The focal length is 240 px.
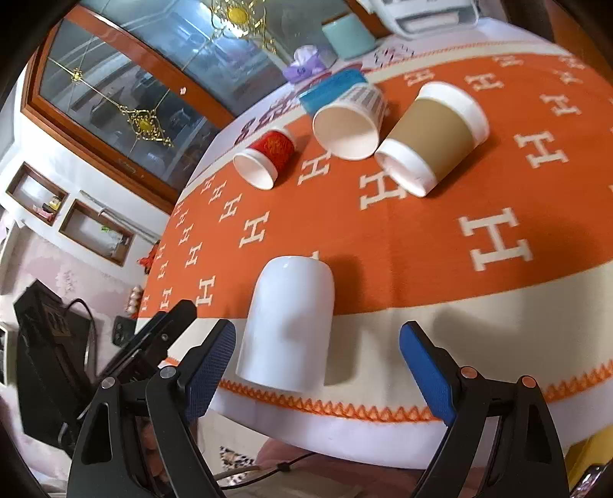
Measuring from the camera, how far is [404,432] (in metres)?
0.117

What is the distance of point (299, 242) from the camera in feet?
0.810

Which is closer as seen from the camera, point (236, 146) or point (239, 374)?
point (239, 374)

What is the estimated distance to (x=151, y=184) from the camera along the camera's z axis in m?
1.124

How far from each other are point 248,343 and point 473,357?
0.148 meters

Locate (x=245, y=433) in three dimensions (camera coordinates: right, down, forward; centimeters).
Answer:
(-30.1, 71.5, 76.9)

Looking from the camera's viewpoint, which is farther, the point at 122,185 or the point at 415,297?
the point at 122,185

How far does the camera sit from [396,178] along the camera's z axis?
7.71 inches

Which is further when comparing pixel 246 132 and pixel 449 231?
pixel 246 132

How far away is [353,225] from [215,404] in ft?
0.824

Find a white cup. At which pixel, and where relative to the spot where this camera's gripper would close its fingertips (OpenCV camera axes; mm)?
(287, 326), offset (-20, 3, 15)

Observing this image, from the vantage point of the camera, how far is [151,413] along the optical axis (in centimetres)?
4.8

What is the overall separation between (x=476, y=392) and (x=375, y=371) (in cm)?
9.6

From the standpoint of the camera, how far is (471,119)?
0.124 meters

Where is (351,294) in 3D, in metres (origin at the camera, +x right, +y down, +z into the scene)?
(0.028, 0.025, 0.187)

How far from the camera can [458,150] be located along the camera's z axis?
14.1cm

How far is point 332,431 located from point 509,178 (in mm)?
248

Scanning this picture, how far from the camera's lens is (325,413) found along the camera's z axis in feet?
0.504
